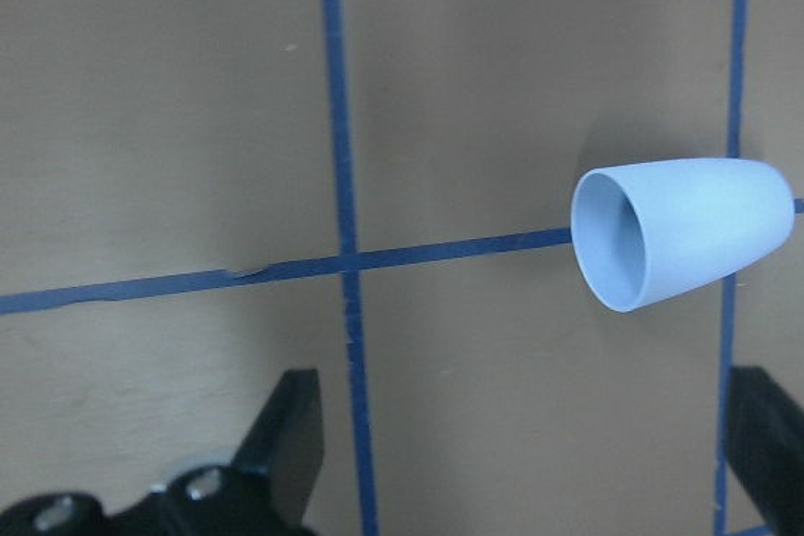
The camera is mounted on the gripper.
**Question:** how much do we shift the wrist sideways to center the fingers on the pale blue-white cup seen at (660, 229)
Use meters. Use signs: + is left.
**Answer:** -0.077

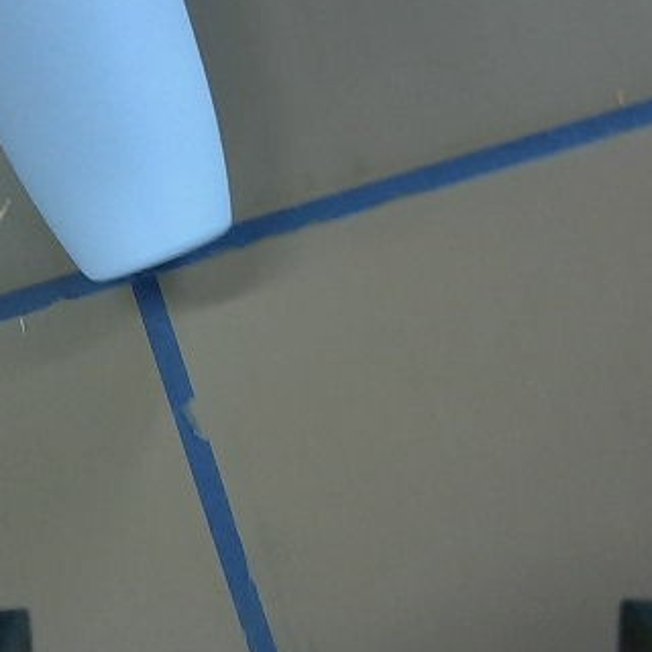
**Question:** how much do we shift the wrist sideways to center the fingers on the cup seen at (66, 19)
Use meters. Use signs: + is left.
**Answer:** 0.068

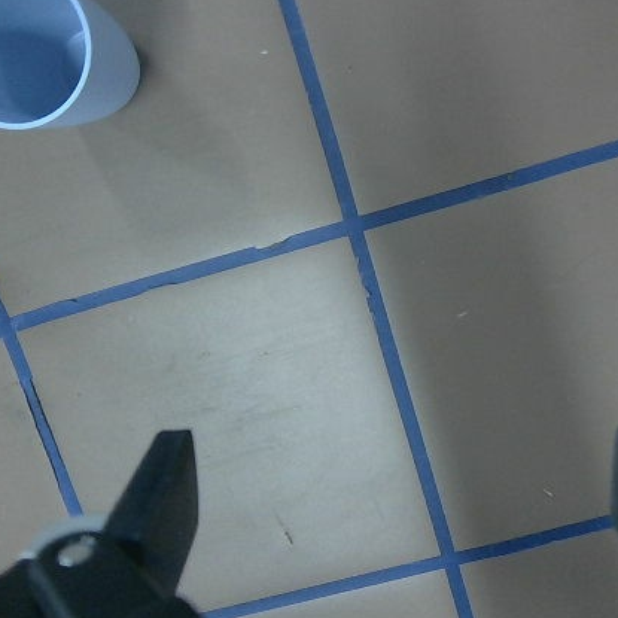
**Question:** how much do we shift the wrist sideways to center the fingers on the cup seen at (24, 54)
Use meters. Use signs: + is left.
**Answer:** 0.204

